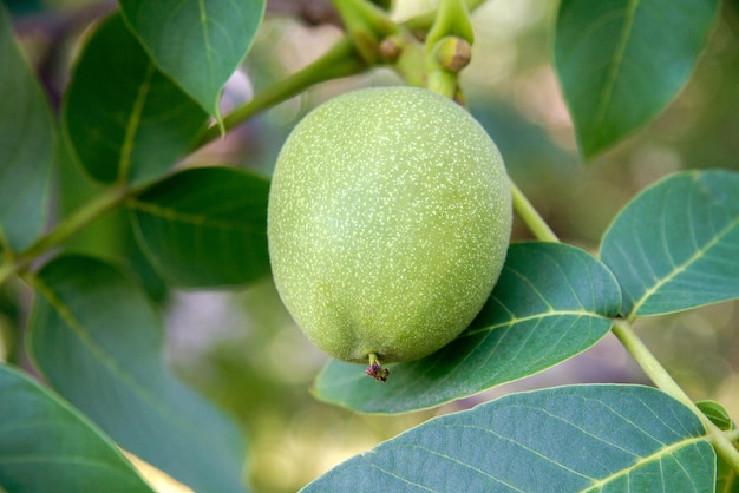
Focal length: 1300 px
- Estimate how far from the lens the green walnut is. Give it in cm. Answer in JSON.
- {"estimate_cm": 21.5}
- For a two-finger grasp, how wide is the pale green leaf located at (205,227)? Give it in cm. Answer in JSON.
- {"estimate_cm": 2.7}
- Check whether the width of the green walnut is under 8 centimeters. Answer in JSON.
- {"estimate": true}
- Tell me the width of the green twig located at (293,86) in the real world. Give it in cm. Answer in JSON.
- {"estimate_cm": 0.4}
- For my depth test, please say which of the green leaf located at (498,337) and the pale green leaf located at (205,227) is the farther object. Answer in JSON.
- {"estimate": "pale green leaf"}
